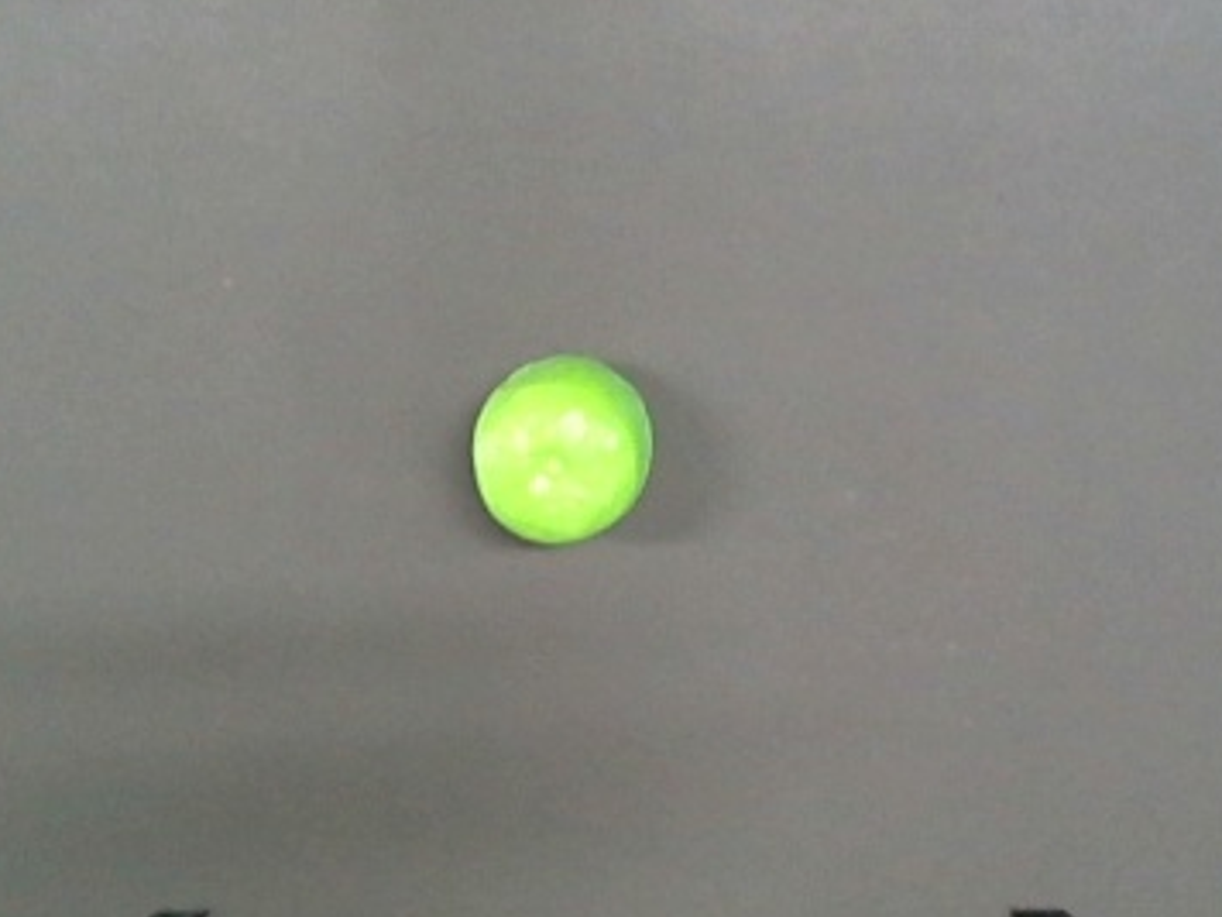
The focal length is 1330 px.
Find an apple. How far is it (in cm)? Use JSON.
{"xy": [568, 451], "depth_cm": 53.1}
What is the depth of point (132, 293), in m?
0.585
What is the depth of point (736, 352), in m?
0.590
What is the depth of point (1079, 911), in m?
0.648
